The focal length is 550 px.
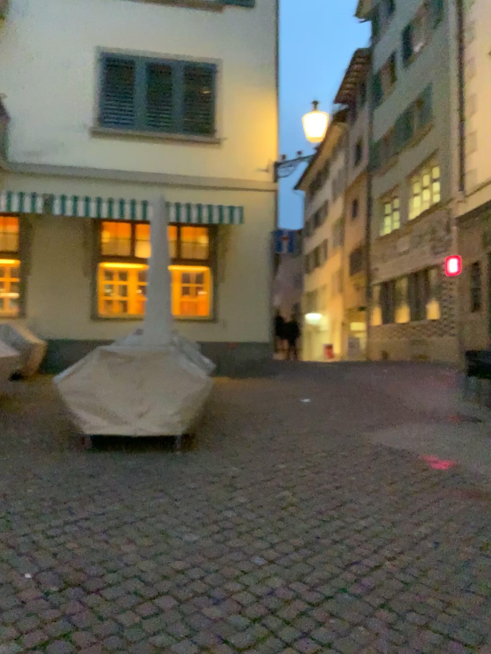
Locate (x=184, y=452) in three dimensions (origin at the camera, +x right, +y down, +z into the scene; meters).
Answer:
(-0.54, 1.17, 4.87)

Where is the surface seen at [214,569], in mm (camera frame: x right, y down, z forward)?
(-153, 1289, 2828)

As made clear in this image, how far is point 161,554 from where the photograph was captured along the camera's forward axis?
295cm

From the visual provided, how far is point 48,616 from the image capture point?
2.35 m

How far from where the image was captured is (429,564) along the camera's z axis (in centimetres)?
300

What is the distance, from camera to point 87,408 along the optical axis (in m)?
4.77

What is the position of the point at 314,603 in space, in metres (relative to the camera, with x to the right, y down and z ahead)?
(0.33, 1.32, 2.56)

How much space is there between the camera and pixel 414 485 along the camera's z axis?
173 inches

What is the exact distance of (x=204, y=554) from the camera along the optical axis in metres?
2.98

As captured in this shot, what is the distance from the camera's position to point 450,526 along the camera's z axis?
3.57 metres

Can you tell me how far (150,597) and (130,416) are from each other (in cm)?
241

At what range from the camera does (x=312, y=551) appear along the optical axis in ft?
10.1

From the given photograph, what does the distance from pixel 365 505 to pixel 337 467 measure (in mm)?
851

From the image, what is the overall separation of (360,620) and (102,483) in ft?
7.18

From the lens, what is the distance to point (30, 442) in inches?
187
